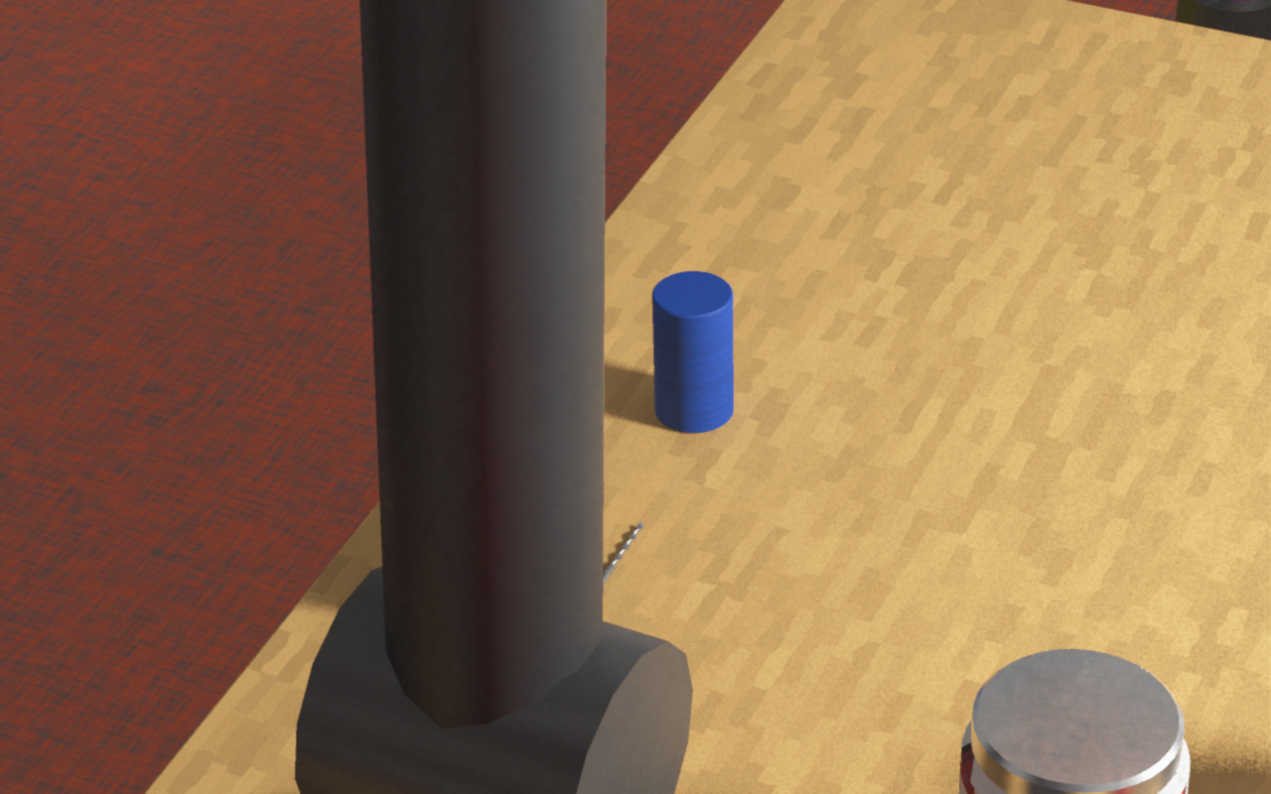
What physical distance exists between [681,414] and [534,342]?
433 millimetres

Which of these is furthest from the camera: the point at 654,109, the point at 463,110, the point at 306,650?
the point at 654,109

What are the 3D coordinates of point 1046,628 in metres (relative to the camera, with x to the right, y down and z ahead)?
(0.174, 0.098, 1.387)

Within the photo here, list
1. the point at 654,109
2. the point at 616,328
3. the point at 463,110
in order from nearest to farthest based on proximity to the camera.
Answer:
the point at 463,110 < the point at 616,328 < the point at 654,109

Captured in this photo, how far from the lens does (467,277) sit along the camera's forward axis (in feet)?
3.44

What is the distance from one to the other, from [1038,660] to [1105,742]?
49mm

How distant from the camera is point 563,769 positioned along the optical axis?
44.74 inches

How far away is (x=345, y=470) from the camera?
2.98 m

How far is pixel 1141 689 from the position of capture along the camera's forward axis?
1.21m

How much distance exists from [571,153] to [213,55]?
2593 mm

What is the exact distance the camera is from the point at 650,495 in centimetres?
146.5

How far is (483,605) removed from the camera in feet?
3.67

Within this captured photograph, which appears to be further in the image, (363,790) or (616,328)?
(616,328)

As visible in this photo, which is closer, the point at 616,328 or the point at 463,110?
the point at 463,110

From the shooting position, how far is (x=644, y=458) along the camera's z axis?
4.877 ft

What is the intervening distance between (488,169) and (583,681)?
212 millimetres

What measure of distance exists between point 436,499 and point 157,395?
2.02 m

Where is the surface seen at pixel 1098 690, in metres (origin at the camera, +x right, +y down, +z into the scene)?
(0.171, 0.108, 1.206)

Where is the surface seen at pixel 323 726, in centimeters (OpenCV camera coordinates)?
(-11.2, 11.8, 117.1)

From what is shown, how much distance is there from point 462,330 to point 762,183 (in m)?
0.62

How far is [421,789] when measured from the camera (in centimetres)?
116.0

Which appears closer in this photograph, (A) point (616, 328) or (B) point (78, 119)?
(A) point (616, 328)

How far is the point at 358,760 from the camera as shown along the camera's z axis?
116.8cm
